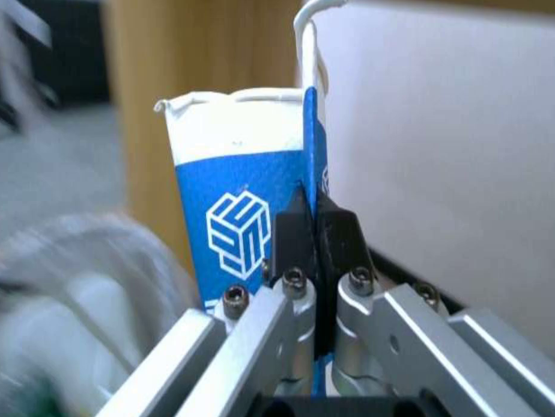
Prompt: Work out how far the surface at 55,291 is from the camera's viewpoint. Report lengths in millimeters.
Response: 316mm

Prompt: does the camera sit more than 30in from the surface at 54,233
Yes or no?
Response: No

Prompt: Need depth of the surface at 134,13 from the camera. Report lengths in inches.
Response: 14.5in

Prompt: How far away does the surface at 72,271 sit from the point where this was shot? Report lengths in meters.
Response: 0.327m

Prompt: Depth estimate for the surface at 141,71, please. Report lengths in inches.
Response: 15.5in

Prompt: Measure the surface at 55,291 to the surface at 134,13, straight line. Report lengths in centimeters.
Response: 26.5cm

